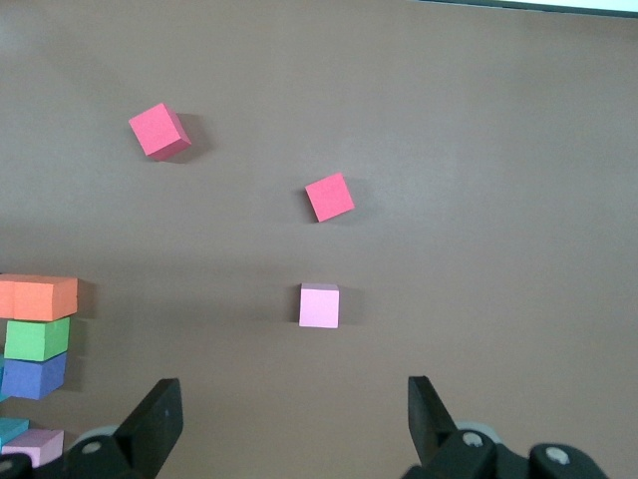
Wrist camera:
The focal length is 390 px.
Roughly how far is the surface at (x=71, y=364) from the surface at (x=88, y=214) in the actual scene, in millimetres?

263 millimetres

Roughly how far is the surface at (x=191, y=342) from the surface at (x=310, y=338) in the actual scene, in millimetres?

204 millimetres

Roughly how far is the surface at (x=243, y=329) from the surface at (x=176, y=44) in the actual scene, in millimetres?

488 millimetres

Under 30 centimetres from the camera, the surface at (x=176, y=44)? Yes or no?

no

